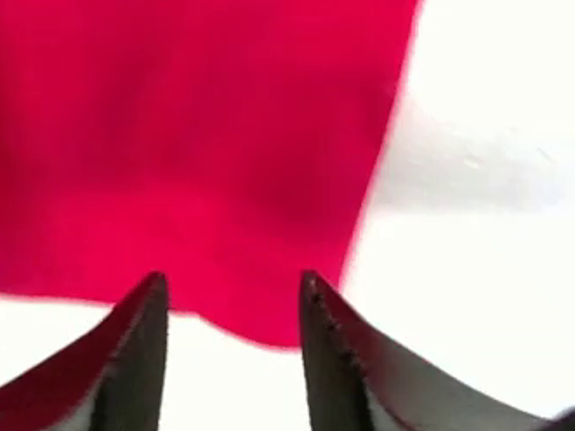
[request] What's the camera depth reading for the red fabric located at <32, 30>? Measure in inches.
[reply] 6.3 inches from the camera.
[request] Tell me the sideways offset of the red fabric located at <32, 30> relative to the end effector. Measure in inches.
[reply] I'd say 1.9 inches to the left.
